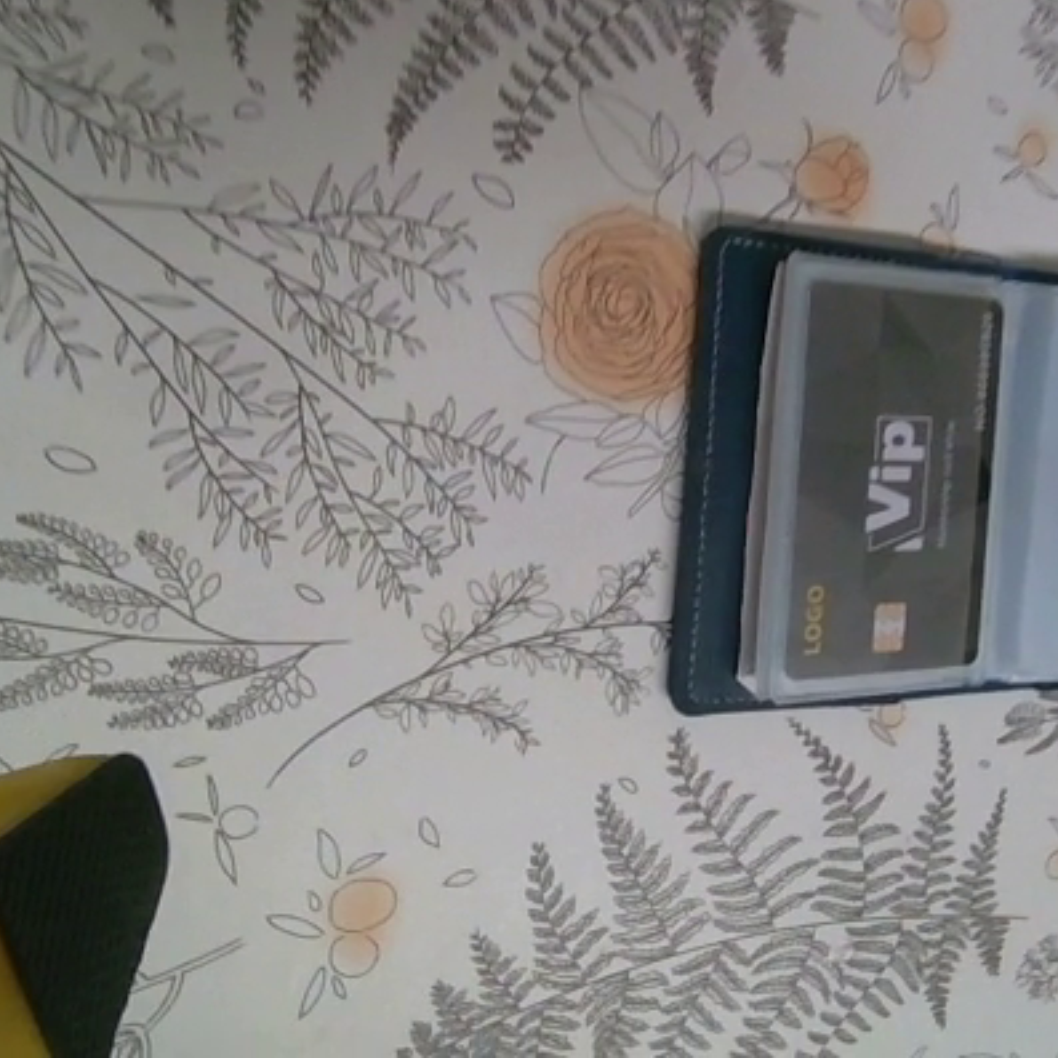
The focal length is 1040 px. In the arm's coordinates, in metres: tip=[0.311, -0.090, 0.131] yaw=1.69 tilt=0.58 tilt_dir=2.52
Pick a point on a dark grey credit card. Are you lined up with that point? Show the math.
Dark grey credit card: pixel (888, 478)
Spot straight below the gripper: (401, 582)
Offset right in the image ≈ 0.106 m
Offset up in the image ≈ 0.016 m
Image right, in the arm's axes = (cos(yaw), sin(yaw)) = (cos(1.69), sin(1.69)) = (-0.119, 0.993)
Image up, in the arm's axes = (-sin(yaw), cos(yaw)) = (-0.993, -0.119)
Move = offset right × image right + offset up × image up = 0.106 × (-0.119, 0.993) + 0.016 × (-0.993, -0.119) = (-0.029, 0.103) m
Target = tip + move = (0.311, -0.090) + (-0.029, 0.103) = (0.282, 0.013) m
Length of the move = √((-0.029)² + 0.103²) = 0.107 m
Lined up (within 0.02 m)? 0.107 ≥ 0.02, so no
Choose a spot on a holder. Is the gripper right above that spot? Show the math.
Holder: pixel (966, 486)
Spot straight below the gripper: (401, 582)
Offset right in the image ≈ 0.127 m
Offset up in the image ≈ 0.013 m
Image right, in the arm's axes = (cos(yaw), sin(yaw)) = (cos(1.69), sin(1.69)) = (-0.119, 0.993)
Image up, in the arm's axes = (-sin(yaw), cos(yaw)) = (-0.993, -0.119)
Move = offset right × image right + offset up × image up = 0.127 × (-0.119, 0.993) + 0.013 × (-0.993, -0.119) = (-0.028, 0.125) m
Target = tip + move = (0.311, -0.090) + (-0.028, 0.125) = (0.283, 0.035) m
Length of the move = √((-0.028)² + 0.125²) = 0.128 m
Lined up (within 0.02 m)? 0.128 ≥ 0.02, so no
